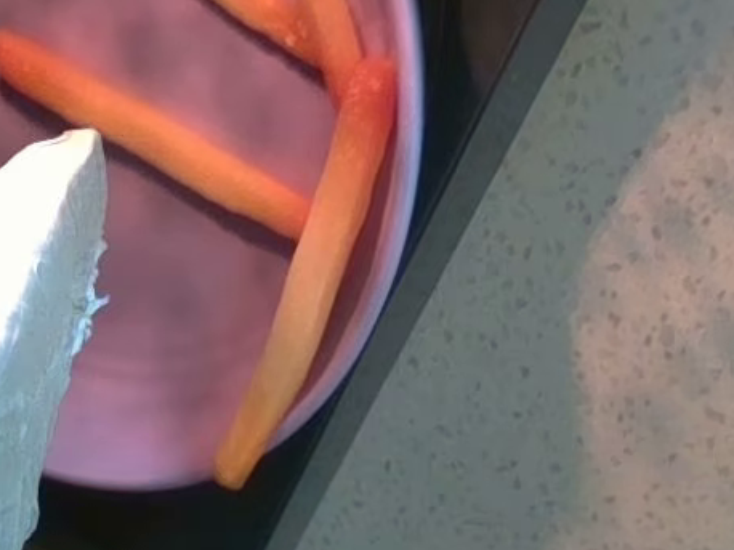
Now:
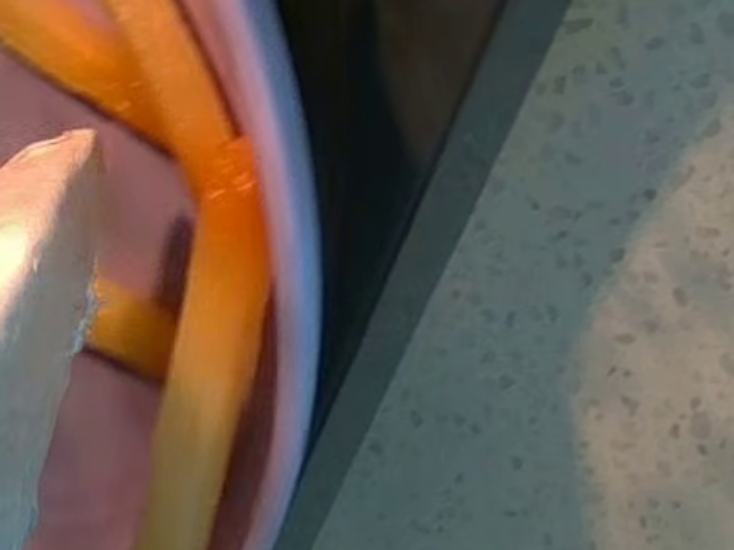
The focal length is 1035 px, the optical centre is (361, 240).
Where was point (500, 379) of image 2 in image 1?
[516, 302]
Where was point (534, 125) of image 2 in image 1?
[554, 101]
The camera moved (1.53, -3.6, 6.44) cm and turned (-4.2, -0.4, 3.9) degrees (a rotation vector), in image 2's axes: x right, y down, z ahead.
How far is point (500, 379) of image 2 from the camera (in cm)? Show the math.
In image 1: (516, 302)
Lens distortion: small
Without the rotation = (516, 302) rotated by (4.2, 0.4, -3.9) degrees = (524, 215)
Shift in y = 215 − 379 = -164 px
Pixels from centre = 215 − 240 = -25 px
Depth = (focal length × move down − pixels from centre × move ahead) / shift = (1035 × (-3.6) − (-25) × 6.44) / (-164) = (-3726 − (-161)) / (-164) = -3565 / (-164) = 21.7 cm
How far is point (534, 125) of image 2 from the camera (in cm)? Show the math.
In image 1: (554, 101)
Lens distortion: small
Without the rotation = (554, 101) rotated by (4.2, 0.4, -3.9) degrees = (551, 9)
Shift in y = 9 − 125 = -116 px
Pixels from centre = 9 − 240 = -231 px
Depth = (focal length × move down − pixels from centre × move ahead) / shift = (1035 × (-3.6) − (-231) × 6.44) / (-116) = (-3726 − (-1487.64)) / (-116) = -2238.36 / (-116) = 19.3 cm
